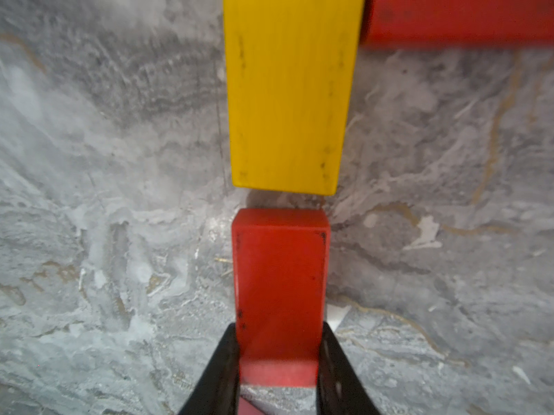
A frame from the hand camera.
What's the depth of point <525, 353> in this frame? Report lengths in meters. 0.10
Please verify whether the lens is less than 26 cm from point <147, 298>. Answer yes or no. Yes
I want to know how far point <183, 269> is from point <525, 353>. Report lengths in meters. 0.15
